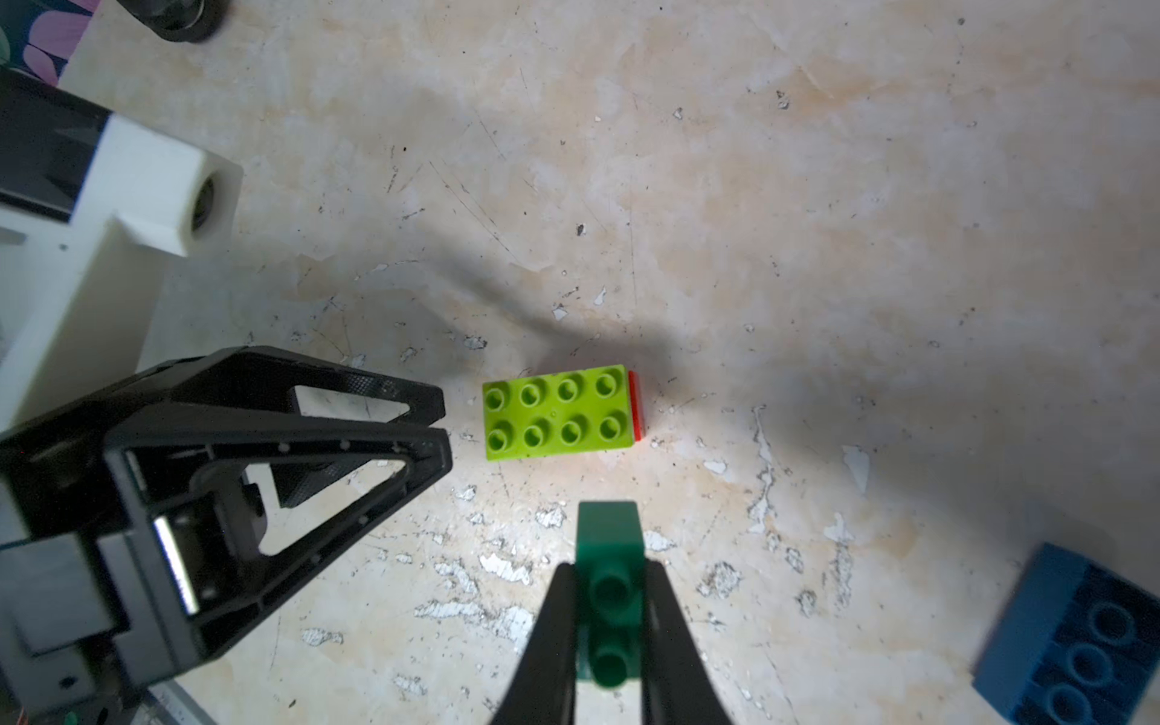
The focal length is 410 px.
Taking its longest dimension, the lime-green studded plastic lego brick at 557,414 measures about 0.062 m.
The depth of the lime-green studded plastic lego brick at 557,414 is 0.164 m.
